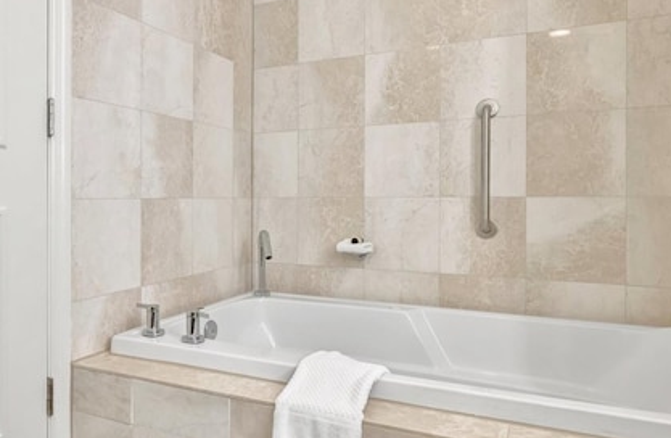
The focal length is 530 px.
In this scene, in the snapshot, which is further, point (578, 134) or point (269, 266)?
point (269, 266)

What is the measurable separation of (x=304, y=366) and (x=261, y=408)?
6.2 inches

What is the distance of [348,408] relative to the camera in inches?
49.9

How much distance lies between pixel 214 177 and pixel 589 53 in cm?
155

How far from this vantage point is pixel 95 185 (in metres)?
1.66

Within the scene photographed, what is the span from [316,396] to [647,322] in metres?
1.42

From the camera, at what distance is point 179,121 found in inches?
81.6

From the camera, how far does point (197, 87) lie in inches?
85.9

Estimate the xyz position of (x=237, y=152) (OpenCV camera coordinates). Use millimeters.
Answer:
(-474, -320, 2500)

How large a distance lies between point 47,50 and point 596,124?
192 centimetres

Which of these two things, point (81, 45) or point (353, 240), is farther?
point (353, 240)

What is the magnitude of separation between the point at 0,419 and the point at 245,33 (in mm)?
1922

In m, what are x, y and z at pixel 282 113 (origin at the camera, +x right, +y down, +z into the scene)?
(-0.27, -0.51, 2.57)

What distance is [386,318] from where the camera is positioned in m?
2.25

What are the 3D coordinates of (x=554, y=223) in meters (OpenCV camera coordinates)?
(0.83, 0.01, 2.18)

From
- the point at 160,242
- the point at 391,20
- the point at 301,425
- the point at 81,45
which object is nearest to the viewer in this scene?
the point at 301,425

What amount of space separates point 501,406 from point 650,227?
1.17m

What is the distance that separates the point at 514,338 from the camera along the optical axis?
84.4 inches

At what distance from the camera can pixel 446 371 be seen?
2182mm

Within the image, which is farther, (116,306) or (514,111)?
(514,111)

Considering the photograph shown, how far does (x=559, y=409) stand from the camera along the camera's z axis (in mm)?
1228

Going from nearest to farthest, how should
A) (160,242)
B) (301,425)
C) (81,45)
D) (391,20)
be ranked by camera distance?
(301,425) < (81,45) < (160,242) < (391,20)

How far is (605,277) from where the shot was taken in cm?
214
